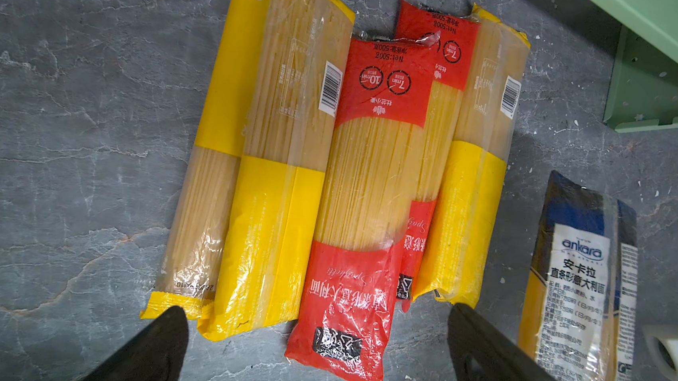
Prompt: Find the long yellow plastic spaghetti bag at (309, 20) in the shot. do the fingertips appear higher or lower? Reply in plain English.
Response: In the shot, the fingertips appear lower than the long yellow plastic spaghetti bag at (309, 20).

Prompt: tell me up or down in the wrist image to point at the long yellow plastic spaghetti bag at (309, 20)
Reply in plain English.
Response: The gripper should go up.

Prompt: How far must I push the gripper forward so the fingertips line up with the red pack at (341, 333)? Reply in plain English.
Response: Close to 8.2cm.

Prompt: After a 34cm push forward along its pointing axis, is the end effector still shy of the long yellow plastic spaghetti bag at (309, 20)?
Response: No.

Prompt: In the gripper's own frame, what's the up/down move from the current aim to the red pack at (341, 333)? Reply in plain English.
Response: About 12.6cm down.

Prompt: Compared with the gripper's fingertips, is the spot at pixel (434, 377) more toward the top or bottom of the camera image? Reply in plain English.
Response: The spot at pixel (434, 377) is nearer the bottom of the camera image than the gripper's fingertips.

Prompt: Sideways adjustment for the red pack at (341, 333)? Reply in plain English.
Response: Looks like 2.0cm right.

